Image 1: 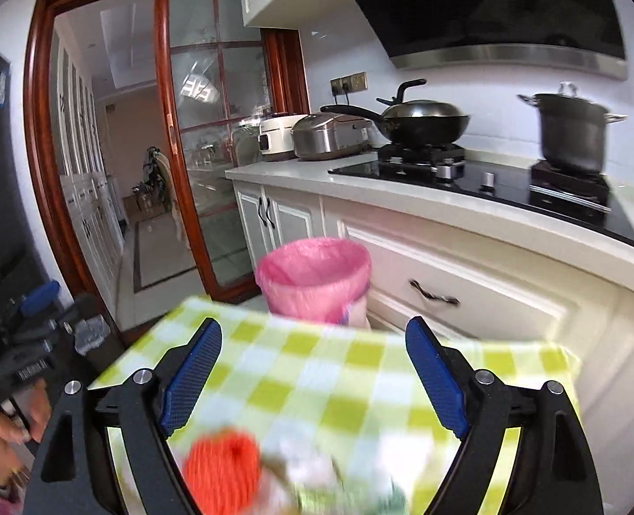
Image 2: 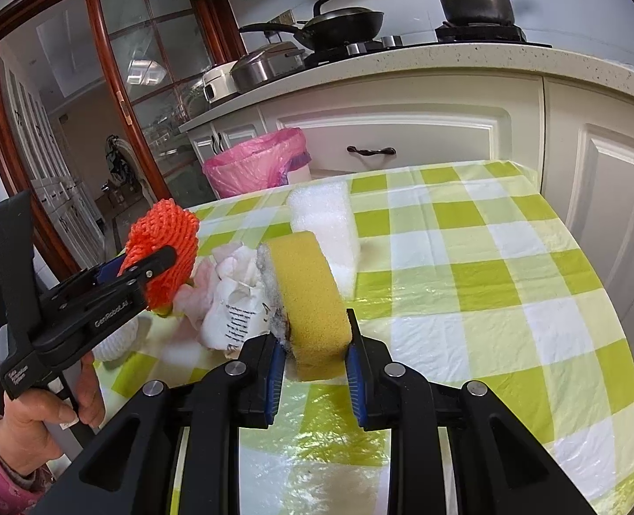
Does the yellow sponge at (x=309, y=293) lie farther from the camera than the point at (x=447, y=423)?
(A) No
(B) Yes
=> B
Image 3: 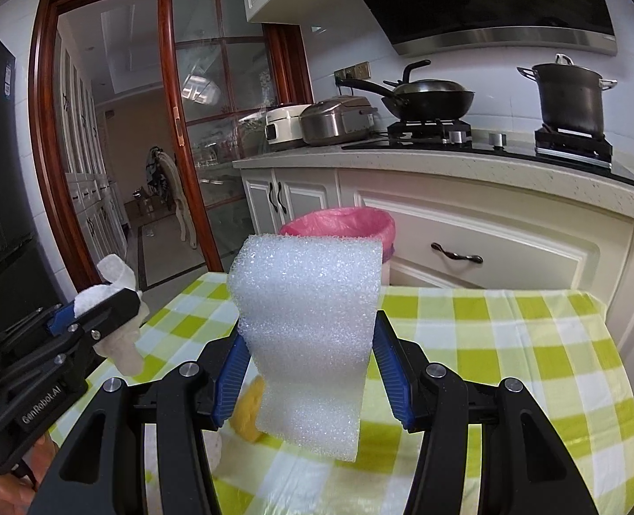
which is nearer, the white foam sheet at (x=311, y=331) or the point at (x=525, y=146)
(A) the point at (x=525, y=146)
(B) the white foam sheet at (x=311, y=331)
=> B
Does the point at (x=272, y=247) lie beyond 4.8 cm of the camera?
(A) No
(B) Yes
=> B
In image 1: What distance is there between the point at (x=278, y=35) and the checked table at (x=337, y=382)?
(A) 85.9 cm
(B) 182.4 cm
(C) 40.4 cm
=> B
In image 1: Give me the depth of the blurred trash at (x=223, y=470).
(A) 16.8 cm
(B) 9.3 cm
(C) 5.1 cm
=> A
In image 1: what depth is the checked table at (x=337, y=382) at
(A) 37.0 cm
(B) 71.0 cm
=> A
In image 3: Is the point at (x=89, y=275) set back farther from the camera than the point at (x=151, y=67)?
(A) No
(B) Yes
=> A
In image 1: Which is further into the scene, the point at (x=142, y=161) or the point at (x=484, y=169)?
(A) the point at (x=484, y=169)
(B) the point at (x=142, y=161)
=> B
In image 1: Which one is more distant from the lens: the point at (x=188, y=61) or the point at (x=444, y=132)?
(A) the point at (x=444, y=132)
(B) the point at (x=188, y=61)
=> B
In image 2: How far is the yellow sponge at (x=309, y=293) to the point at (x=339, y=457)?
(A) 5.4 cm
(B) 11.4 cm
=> B
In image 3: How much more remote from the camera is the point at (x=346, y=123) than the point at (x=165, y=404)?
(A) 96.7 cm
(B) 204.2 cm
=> A
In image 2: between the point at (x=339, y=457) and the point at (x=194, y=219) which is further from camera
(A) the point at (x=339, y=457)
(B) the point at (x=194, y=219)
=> B
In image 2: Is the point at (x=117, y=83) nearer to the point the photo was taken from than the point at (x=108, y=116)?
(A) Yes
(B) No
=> A
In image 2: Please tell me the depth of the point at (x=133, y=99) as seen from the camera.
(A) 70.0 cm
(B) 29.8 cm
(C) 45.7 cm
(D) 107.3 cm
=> D
